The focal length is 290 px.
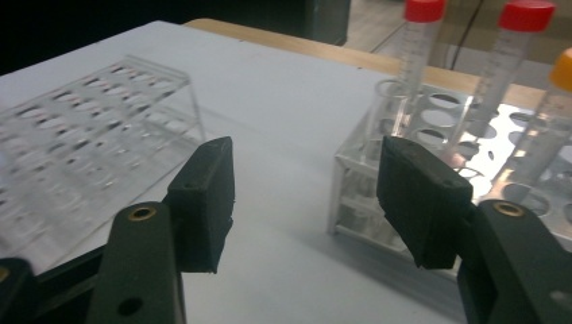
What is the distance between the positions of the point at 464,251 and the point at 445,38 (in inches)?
60.81

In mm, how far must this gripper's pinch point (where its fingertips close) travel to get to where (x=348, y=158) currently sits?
50

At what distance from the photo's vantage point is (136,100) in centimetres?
20.9

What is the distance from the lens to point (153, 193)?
234 millimetres

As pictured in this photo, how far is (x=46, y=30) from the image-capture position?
75.5cm

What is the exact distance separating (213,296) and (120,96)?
0.15 m

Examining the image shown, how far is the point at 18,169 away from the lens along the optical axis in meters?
0.16

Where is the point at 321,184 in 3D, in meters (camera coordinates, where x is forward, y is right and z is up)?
(0.240, 0.029, -0.018)

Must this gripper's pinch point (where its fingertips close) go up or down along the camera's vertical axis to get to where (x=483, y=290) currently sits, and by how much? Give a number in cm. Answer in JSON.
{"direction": "down", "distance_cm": 2.1}

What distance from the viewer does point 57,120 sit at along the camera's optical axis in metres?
0.20

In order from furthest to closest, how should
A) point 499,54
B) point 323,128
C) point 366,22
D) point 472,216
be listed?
point 366,22
point 323,128
point 499,54
point 472,216

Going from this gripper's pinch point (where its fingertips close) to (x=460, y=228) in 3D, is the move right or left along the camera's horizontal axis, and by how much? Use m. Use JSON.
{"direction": "right", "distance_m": 0.034}

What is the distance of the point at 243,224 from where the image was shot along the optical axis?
0.21 m

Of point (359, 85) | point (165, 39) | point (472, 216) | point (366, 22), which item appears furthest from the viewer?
point (366, 22)

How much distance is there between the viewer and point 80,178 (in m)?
0.20

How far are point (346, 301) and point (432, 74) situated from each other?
36.1 cm

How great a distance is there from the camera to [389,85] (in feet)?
0.68

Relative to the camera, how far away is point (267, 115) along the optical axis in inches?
12.39

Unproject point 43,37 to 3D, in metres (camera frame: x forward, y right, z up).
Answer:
(0.752, -0.624, 0.322)

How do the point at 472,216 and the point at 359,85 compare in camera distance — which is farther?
the point at 359,85

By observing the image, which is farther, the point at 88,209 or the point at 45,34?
the point at 45,34

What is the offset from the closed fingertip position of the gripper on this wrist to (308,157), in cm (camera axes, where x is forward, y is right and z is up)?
(15.2, 1.1, 1.1)

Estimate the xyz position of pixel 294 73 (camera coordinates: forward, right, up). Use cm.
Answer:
(38.2, 1.2, 11.5)

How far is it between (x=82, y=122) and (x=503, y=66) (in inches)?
10.18

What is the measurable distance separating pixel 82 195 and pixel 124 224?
0.549ft

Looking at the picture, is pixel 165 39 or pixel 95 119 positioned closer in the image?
pixel 95 119

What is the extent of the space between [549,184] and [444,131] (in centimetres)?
5.3
